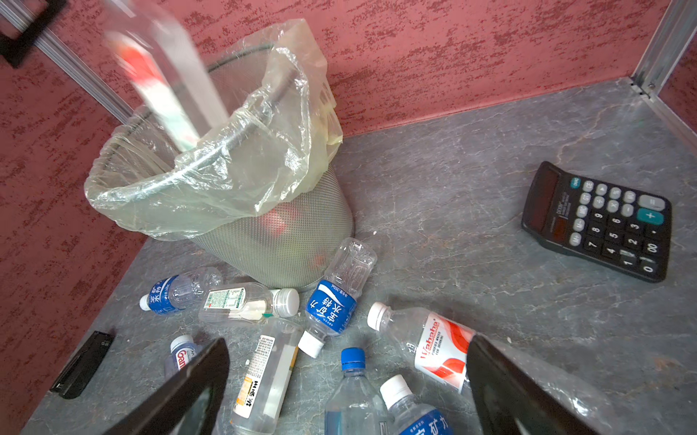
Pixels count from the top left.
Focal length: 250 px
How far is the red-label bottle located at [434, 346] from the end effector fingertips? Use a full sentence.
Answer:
The gap between the jaw tips and the red-label bottle located at [434, 346] is about 212 millimeters.
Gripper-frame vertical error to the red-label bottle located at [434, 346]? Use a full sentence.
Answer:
For the arm to point straight at the red-label bottle located at [434, 346], its up/down shift in the tool frame is 152 millimeters down.
